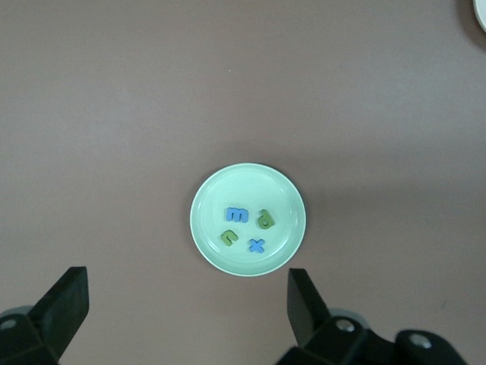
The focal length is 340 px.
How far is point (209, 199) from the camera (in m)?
0.609
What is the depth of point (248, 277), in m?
0.622
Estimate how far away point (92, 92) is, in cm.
61.1
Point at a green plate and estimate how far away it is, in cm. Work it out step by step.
Position in the image: (247, 208)
Endpoints: (208, 179), (288, 259)
Span in pixels = √((288 − 208)² + (259 − 179)²) = 113 px
True span ≈ 19.9 cm
Depth = focal length × true span ÷ span in pixels = 340 × 19.9 ÷ 113 = 59.9 cm
